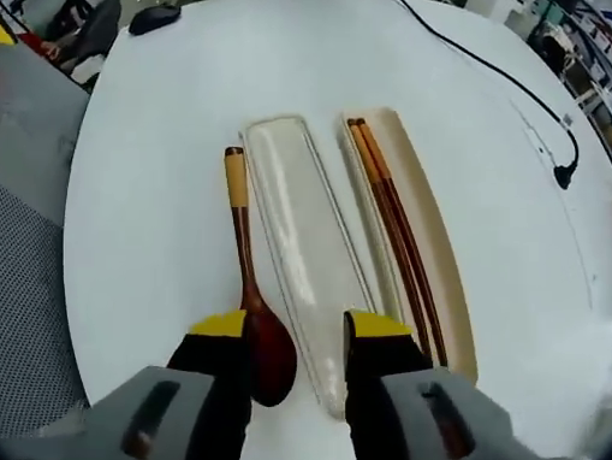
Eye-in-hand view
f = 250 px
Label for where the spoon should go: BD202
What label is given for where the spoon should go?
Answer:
The spoon should go to the place labelled BD202.
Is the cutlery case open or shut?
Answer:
The cutlery case is open, with its two halves lying side by side.
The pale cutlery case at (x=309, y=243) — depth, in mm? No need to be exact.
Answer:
Approx. 174 millimeters
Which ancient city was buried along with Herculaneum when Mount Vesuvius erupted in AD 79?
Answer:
Pompeii
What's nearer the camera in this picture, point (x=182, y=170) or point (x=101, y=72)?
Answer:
Point (x=182, y=170)
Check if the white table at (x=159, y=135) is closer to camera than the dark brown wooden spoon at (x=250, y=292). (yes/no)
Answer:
No
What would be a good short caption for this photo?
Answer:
Wooden spoon and chopsticks with their case
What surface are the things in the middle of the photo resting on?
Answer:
A white tabletop
